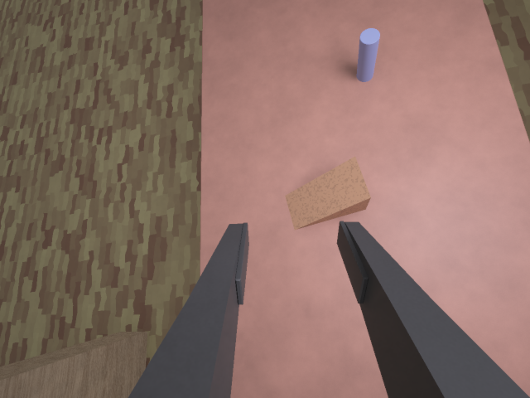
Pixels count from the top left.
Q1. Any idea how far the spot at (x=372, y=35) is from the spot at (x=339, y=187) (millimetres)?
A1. 222

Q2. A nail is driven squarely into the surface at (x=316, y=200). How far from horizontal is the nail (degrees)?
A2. 57

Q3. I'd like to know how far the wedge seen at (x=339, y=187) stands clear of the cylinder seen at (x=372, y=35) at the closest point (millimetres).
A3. 165

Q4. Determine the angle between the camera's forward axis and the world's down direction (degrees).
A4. 21

